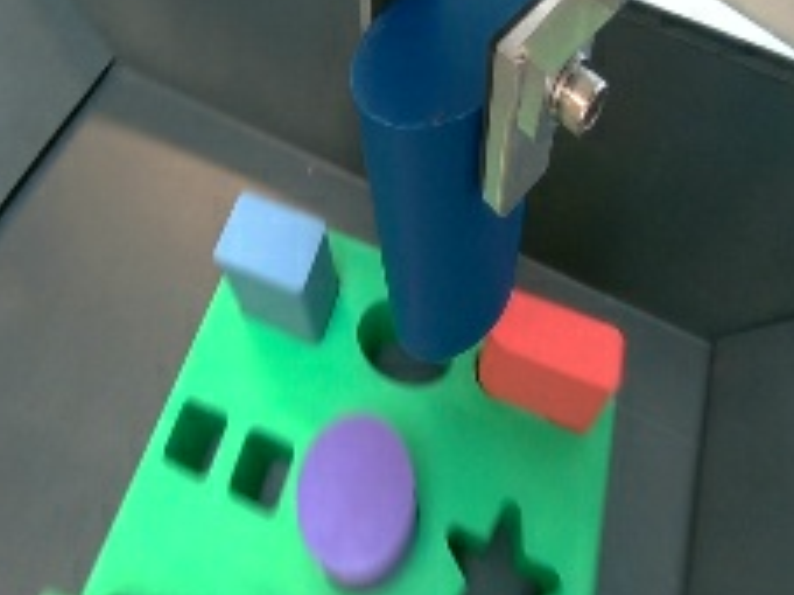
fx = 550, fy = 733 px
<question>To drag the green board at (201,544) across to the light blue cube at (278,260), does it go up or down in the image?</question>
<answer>up</answer>
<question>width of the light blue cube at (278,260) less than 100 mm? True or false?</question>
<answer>true</answer>
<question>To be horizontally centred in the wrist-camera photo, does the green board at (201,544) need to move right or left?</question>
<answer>right</answer>
